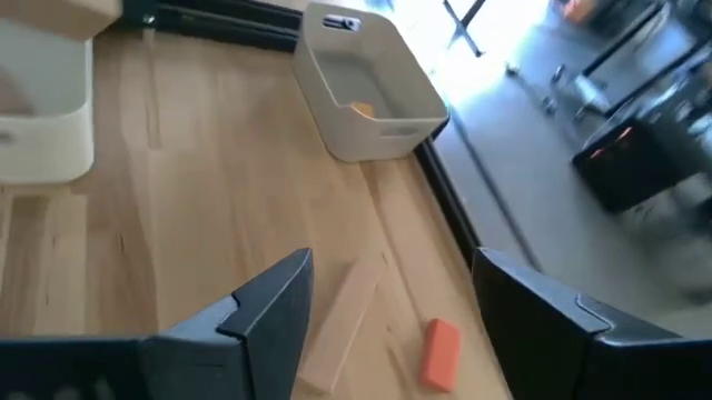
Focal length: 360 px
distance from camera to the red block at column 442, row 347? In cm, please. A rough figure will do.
It's 34cm away.

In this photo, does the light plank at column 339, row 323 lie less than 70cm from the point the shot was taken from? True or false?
true

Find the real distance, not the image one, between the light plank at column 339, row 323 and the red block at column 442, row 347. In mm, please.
Just about 104mm.

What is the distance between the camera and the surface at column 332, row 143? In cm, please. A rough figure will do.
Depth: 42cm.

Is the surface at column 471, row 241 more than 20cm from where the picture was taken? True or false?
true

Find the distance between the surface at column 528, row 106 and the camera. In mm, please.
The depth is 2953mm.

